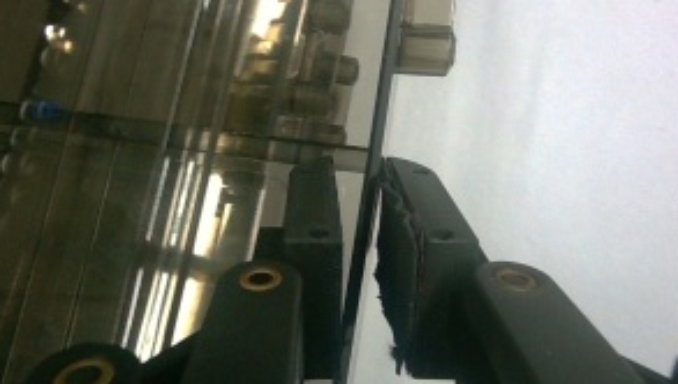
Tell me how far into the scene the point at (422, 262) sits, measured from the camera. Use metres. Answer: 0.076m
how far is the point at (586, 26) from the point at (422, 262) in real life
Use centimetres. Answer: 15.7cm
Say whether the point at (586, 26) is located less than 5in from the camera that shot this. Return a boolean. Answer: false
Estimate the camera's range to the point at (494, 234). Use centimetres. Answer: 18.0cm
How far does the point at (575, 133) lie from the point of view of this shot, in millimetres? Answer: 184mm
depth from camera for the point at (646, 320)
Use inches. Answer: 6.8in
